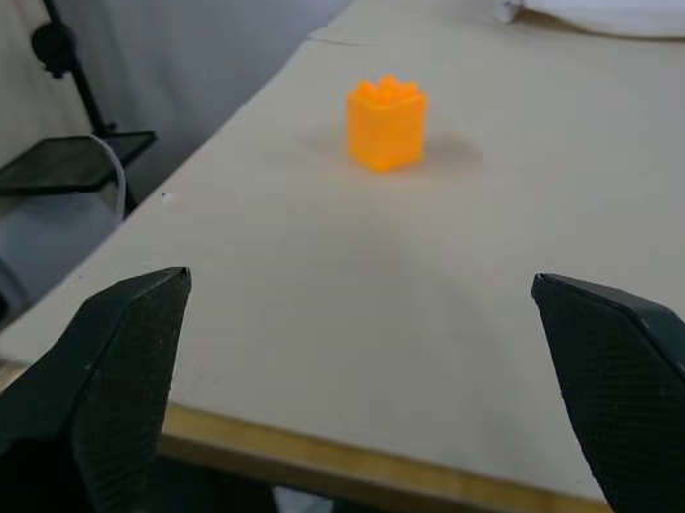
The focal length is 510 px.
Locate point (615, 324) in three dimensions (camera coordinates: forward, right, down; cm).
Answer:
(7.7, 4.1, 1.0)

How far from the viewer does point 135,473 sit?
0.236 feet

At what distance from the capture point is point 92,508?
0.061 meters

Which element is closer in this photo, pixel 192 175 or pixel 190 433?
pixel 190 433

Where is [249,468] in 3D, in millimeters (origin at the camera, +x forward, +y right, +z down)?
(176, -32, 74)

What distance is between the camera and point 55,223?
0.774 meters

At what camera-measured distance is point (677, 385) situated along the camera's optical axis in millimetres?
64

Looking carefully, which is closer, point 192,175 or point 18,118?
point 192,175

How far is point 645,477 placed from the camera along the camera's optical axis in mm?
70

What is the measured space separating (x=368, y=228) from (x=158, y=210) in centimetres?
12.2

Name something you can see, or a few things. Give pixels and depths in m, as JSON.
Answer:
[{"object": "orange cube", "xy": [386, 122], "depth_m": 0.290}]

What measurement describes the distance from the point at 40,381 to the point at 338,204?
0.228 metres

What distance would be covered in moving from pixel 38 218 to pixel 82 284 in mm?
649

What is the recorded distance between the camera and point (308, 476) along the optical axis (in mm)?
168

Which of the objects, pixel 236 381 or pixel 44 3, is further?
pixel 44 3

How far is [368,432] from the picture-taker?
17.1cm

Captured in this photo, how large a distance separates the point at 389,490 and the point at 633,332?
0.359ft

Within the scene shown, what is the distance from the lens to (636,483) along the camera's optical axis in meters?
0.072
